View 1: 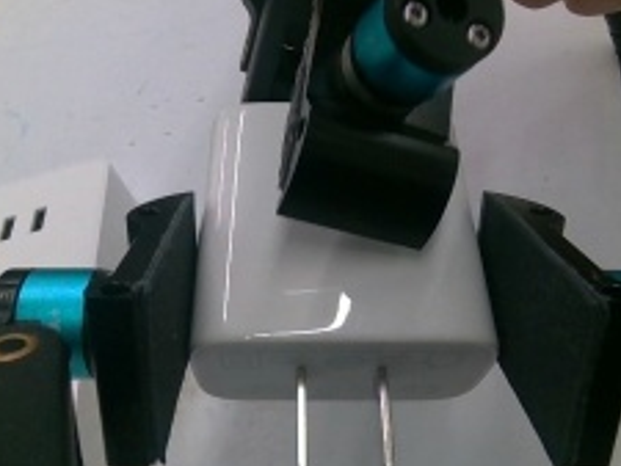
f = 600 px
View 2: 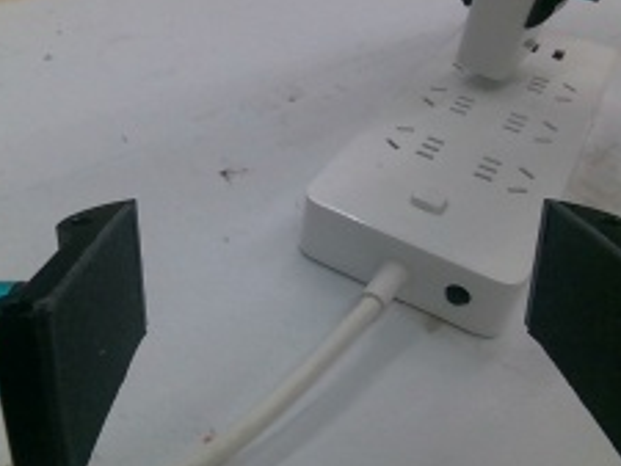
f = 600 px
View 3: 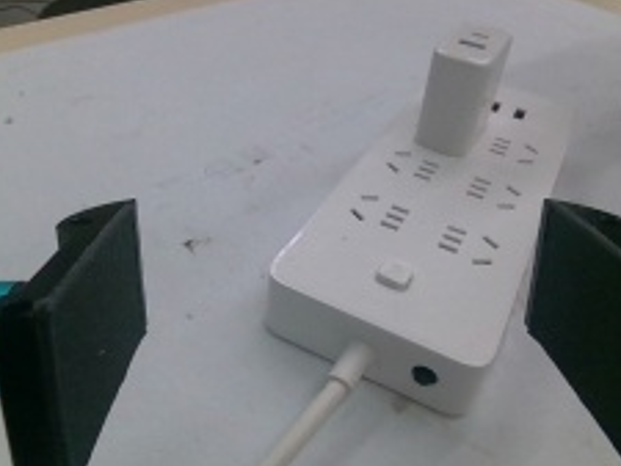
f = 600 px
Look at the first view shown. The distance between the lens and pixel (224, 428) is 190 millimetres.
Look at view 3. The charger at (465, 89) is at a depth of 276 millimetres.
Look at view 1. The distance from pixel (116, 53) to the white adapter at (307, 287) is 333 millimetres.
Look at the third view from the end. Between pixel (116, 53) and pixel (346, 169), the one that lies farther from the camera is pixel (116, 53).
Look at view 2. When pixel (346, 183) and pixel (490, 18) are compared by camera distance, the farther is pixel (490, 18).
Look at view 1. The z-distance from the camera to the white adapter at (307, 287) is 84 millimetres.
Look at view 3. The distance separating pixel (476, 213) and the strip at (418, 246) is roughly 37 millimetres.
